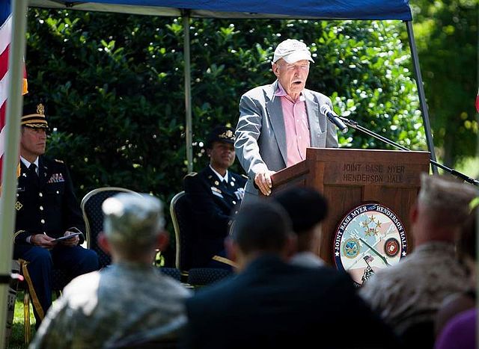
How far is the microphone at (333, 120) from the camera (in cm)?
1246.9
